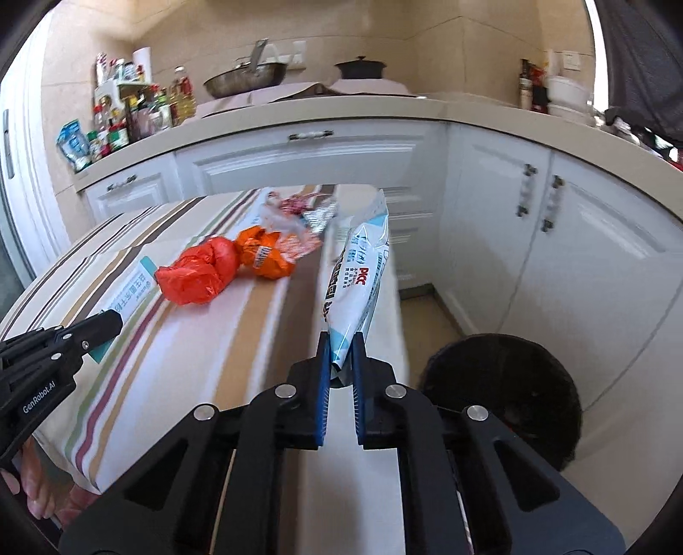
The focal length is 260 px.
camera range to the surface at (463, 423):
63 millimeters.
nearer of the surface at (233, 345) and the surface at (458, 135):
The surface at (233, 345).
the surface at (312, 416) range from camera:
72 millimeters.
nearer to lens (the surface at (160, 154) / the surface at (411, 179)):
The surface at (160, 154).
